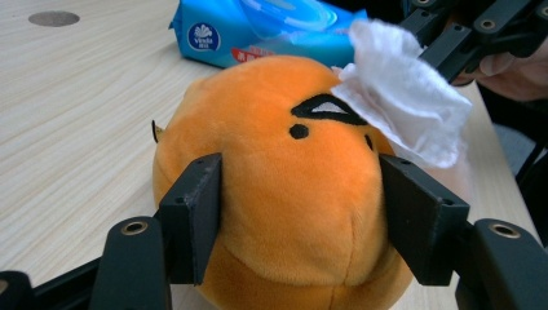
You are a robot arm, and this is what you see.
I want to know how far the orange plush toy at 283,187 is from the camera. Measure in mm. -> 84
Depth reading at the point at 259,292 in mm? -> 83
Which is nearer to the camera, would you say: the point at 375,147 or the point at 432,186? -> point at 432,186
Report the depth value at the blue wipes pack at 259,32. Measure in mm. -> 265
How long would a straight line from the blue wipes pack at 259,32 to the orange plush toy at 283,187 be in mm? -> 221
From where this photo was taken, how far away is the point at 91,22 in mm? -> 338
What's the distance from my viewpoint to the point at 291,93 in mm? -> 103
